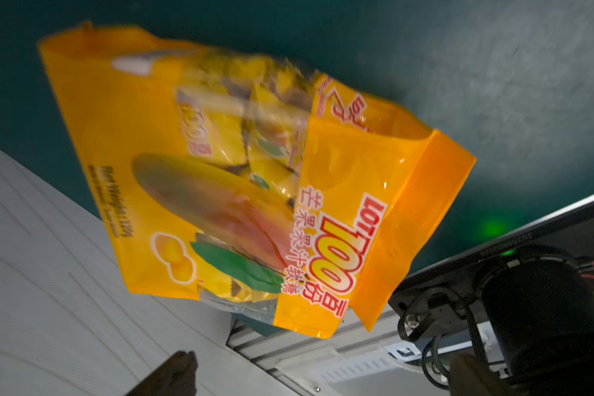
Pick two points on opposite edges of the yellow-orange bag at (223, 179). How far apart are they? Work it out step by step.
Physical size ≈ 16.8 cm
Endpoints: (73, 142), (433, 231)
Size in pixels = √((433 - 73)² + (231 - 142)²) = 371 px
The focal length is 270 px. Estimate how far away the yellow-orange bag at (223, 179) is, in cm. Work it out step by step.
Depth = focal length · physical size / size in pixels = 270 · 16.8 / 371 = 12.2 cm
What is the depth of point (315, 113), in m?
0.108
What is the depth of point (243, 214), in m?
0.135
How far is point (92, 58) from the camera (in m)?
0.097
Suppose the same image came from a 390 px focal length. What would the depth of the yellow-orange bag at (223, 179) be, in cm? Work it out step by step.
Depth = focal length · physical size / size in pixels = 390 · 16.8 / 371 = 17.7 cm
